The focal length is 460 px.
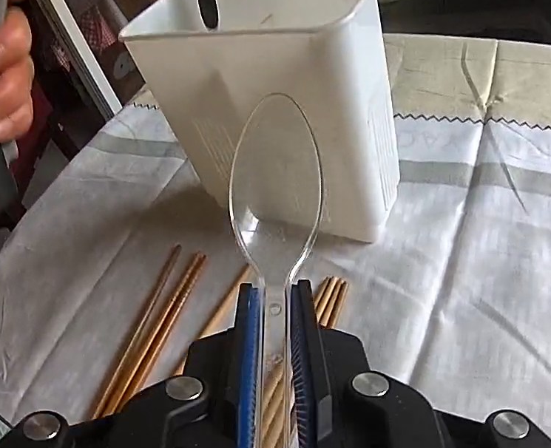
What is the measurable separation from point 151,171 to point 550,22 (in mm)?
1696

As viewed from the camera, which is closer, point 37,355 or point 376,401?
point 376,401

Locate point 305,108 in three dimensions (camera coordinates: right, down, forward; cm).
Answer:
(1.4, -5.6, 21.7)

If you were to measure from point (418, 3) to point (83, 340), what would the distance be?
1775 mm

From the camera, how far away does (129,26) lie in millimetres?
246

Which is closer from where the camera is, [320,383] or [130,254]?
[320,383]

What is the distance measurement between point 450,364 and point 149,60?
0.239 meters

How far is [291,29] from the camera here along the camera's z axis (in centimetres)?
18.1

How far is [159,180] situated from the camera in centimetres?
40.2

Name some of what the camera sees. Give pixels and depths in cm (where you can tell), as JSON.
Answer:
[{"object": "clear plastic spoon", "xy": [276, 183]}, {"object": "white holder", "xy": [308, 87], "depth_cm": 20.4}]

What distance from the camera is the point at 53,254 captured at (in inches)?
14.83

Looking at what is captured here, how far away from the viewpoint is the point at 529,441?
0.066 meters

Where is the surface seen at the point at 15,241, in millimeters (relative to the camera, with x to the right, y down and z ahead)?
(-261, 21, 407)

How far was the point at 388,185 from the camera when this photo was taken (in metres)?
0.279

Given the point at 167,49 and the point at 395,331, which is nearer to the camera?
the point at 167,49

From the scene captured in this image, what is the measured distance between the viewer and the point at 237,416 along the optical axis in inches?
3.36

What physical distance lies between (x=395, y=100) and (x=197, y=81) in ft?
0.681

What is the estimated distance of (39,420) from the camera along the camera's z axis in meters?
0.071
